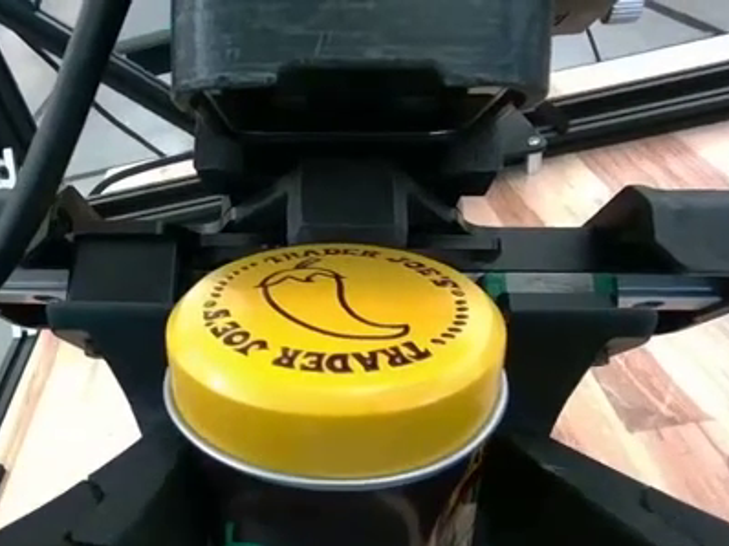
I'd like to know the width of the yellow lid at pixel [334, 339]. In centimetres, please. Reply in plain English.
I'd estimate 4.3 centimetres.
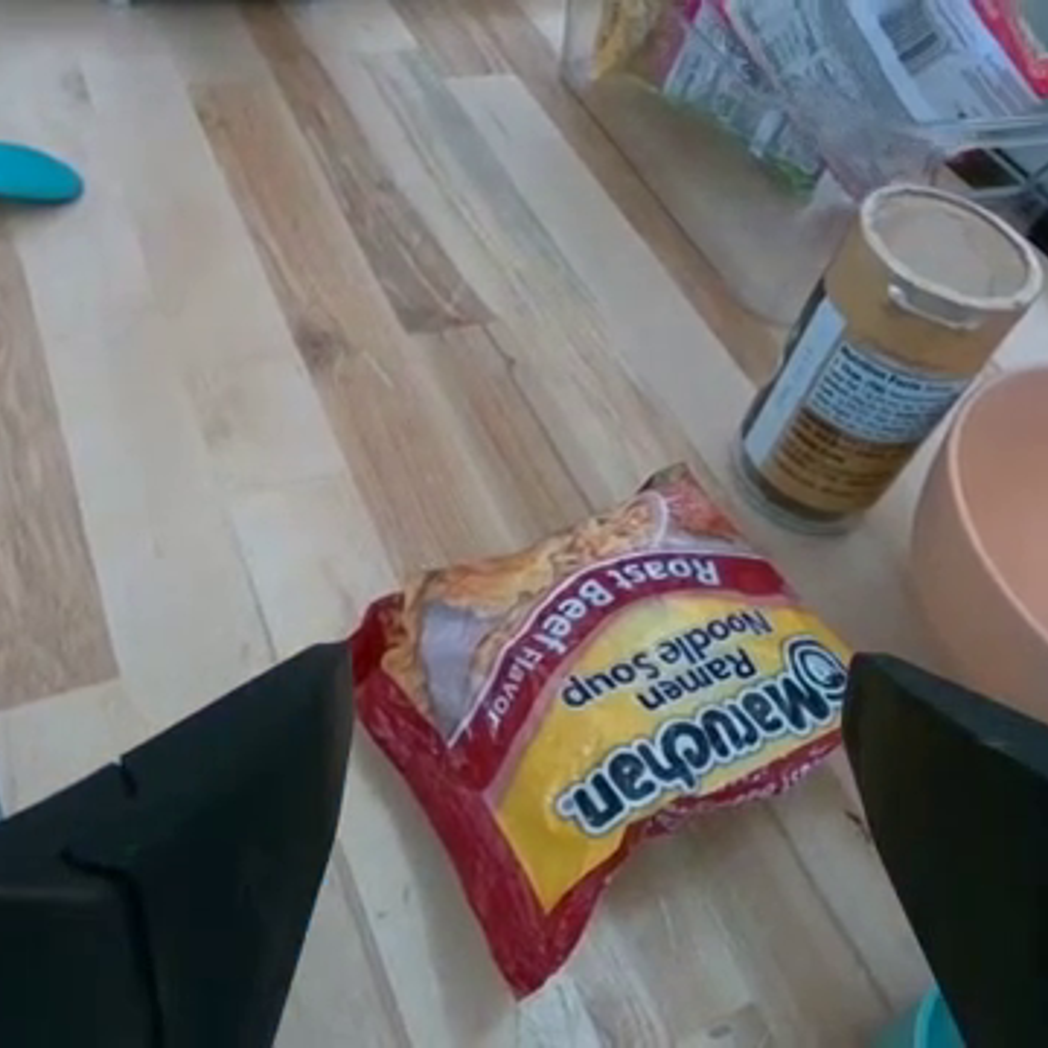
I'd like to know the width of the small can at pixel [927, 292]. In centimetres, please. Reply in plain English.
I'd estimate 5.4 centimetres.
